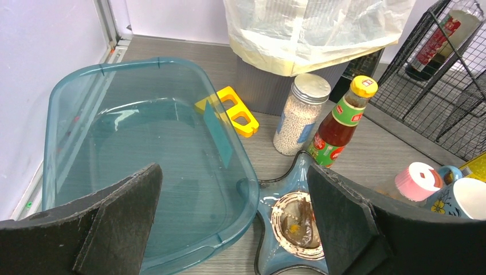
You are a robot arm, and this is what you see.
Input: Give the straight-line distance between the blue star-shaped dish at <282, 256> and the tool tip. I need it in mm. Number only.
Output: 248
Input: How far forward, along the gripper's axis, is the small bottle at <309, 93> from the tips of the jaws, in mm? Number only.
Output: 199
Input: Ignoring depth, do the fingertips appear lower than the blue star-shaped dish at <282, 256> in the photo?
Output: no
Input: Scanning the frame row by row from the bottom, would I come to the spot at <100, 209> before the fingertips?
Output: yes
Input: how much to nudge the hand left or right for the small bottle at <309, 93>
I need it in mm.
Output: right by 101
